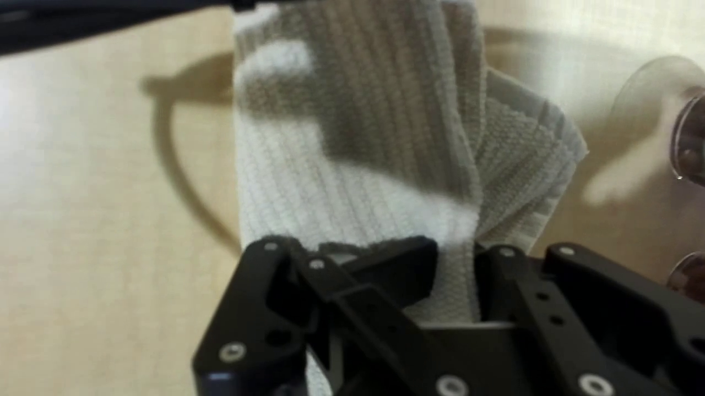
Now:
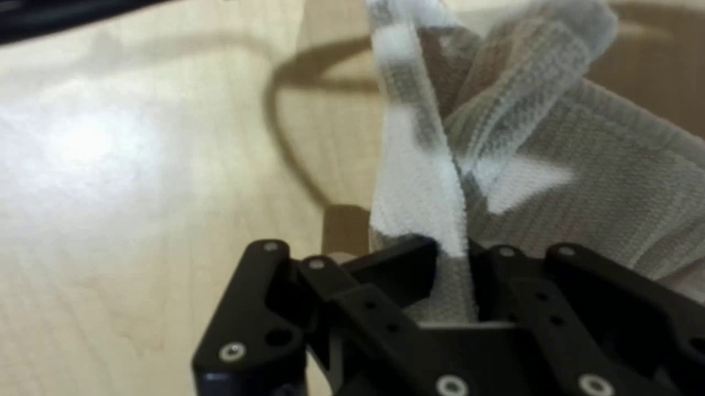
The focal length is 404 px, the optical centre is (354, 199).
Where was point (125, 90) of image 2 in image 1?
out of view
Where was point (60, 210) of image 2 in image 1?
out of view
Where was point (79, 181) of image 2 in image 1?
out of view
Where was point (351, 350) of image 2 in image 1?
on the gripper
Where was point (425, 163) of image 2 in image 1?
moved
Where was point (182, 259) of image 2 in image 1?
out of view
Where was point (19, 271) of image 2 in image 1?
out of view
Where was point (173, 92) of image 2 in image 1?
out of view
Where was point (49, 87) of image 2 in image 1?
out of view
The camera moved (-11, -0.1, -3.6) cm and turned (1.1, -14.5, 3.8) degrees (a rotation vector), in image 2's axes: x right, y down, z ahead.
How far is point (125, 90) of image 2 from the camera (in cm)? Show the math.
Match in image 1: out of view, so can't triangulate
Depth by eye: about 16.3 cm
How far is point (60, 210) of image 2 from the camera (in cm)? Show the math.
Match in image 1: out of view, so can't triangulate
Depth by eye: about 16.9 cm
